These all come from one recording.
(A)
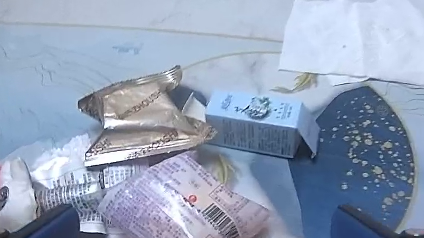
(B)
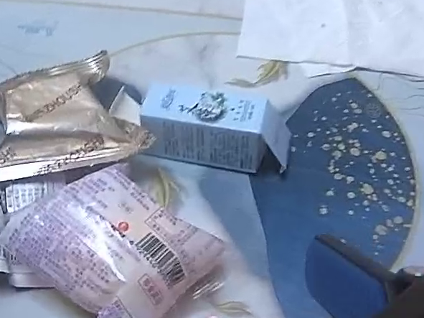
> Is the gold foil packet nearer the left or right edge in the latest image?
Left.
